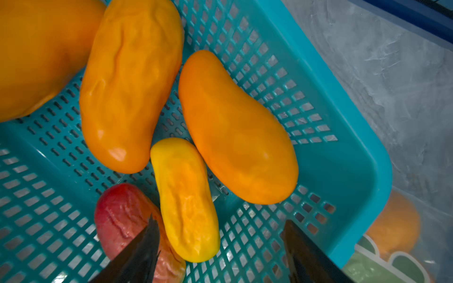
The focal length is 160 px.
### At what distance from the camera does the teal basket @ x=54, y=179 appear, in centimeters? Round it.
16 centimeters

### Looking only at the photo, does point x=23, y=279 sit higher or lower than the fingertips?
Lower

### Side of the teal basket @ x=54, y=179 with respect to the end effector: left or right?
Left

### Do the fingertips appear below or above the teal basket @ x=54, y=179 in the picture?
Below

